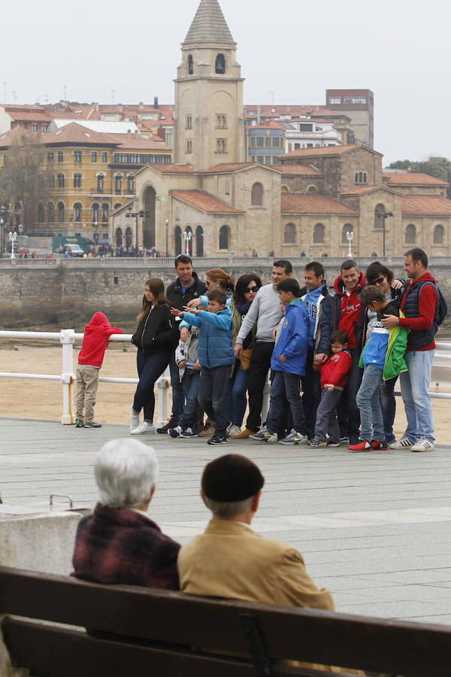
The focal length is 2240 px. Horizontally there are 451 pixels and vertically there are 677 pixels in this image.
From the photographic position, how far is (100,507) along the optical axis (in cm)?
573

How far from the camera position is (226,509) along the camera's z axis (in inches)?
216

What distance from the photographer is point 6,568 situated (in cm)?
569

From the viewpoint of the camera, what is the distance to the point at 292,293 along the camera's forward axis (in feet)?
57.0

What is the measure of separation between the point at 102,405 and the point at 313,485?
1565 inches

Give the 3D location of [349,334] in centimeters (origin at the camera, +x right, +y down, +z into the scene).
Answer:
(95, -3, 1720)

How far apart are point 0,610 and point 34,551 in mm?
483

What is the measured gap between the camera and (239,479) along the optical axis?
5.48 m

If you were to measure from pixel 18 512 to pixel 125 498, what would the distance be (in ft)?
2.26

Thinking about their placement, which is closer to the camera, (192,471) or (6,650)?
(6,650)

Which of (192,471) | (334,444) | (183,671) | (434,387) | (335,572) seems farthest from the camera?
(434,387)

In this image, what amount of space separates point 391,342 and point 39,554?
10157 mm

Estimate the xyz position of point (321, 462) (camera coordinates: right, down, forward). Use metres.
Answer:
(0.67, 0.87, 15.57)

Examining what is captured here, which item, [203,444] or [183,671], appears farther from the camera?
[203,444]

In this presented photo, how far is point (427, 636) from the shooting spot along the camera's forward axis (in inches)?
177

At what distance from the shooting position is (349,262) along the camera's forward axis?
17.0 meters

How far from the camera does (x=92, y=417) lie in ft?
64.1

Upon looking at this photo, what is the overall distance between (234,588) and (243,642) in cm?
40

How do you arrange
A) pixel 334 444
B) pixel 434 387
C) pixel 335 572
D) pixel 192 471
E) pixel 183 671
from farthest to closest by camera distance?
pixel 434 387
pixel 334 444
pixel 192 471
pixel 335 572
pixel 183 671

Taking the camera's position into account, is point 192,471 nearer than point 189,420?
Yes

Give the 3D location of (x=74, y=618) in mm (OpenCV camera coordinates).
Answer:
(-364, 676, 5398)

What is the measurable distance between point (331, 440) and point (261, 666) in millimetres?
12444

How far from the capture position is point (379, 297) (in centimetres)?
1642
